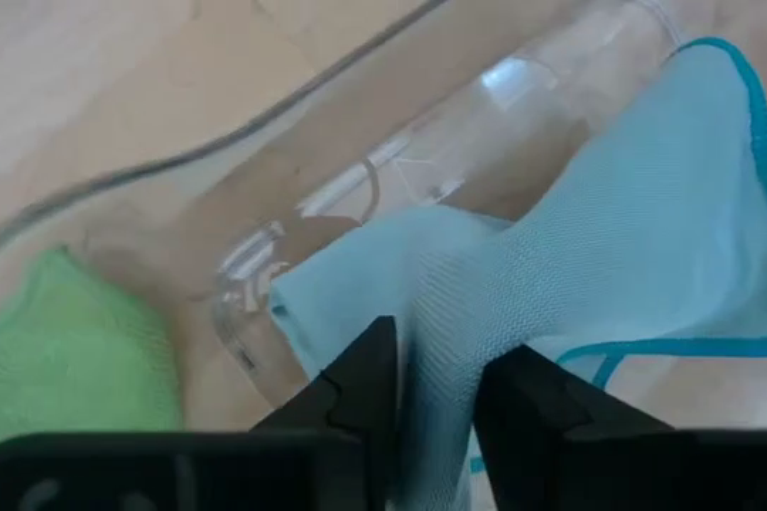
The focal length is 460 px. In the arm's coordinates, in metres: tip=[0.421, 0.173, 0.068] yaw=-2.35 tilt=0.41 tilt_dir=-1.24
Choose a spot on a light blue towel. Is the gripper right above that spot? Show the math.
Light blue towel: pixel (560, 277)
Going straight down, the gripper lands at: (382, 312)
Gap right in the image ~ 0.021 m
Gap up in the image ~ 0.015 m
Image right, in the arm's axes = (cos(yaw), sin(yaw)) = (cos(-2.35), sin(-2.35)) = (-0.703, -0.711)
Image up, in the arm's axes = (-sin(yaw), cos(yaw)) = (0.711, -0.703)
Move = gap right * image right + gap up * image up = 0.021 * (-0.703, -0.711) + 0.015 * (0.711, -0.703) = (-0.004, -0.025) m
Goal = tip + move = (0.421, 0.173) + (-0.004, -0.025) = (0.417, 0.148) m
Length of the move = sqrt((-0.004)**2 + (-0.025)**2) = 0.025 m
Lined up (within 0.02 m)? 0.025 >= 0.02, so no
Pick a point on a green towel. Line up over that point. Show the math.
Green towel: pixel (70, 371)
Going straight down, the gripper lands at: (382, 312)
Gap right in the image ~ -0.103 m
Gap up in the image ~ -0.016 m
Image right, in the arm's axes = (cos(yaw), sin(yaw)) = (cos(-2.35), sin(-2.35)) = (-0.703, -0.711)
Image up, in the arm's axes = (-sin(yaw), cos(yaw)) = (0.711, -0.703)
Move = gap right * image right + gap up * image up = -0.103 * (-0.703, -0.711) + (-0.016) * (0.711, -0.703) = (0.061, 0.084) m
Goal = tip + move = (0.421, 0.173) + (0.061, 0.084) = (0.482, 0.257) m
Length of the move = sqrt(0.061**2 + 0.084**2) = 0.104 m
Lined up already (within 0.02 m)? 0.104 >= 0.02, so no
